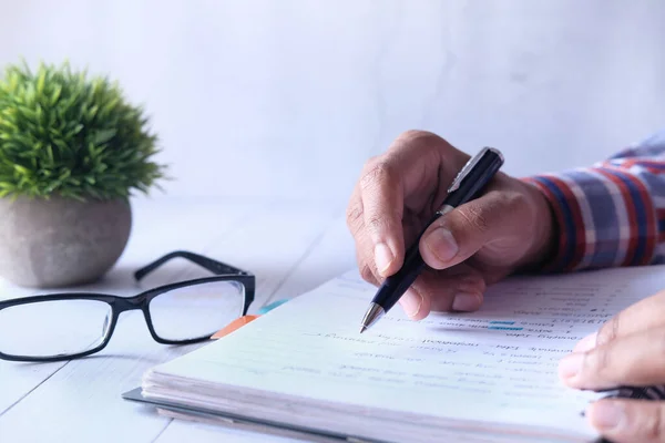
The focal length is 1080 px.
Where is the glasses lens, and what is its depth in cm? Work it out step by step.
Location: (196, 309)
Edge pixels: (152, 321), (244, 296)
Size in the image = √((244 − 152)² + (321 − 296)²) = 95 px
Physical size ≈ 5.6 cm
Depth = focal length × physical size / size in the image = 1080 × 5.6 / 95 = 63.7 cm
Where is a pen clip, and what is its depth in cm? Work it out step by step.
Location: (466, 170)
Edge pixels: (448, 193), (486, 147)
Size in the image = √((486 − 448)² + (193 − 147)²) = 60 px
Physical size ≈ 3.3 cm
Depth = focal length × physical size / size in the image = 1080 × 3.3 / 60 = 59.4 cm
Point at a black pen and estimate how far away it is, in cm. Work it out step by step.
Location: (413, 258)
Edge pixels: (360, 331), (493, 150)
Size in the image = √((493 − 360)² + (331 − 150)²) = 225 px
Physical size ≈ 12.5 cm
Depth = focal length × physical size / size in the image = 1080 × 12.5 / 225 = 60.0 cm
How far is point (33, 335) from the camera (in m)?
0.59
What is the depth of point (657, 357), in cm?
44.4
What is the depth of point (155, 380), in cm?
48.6
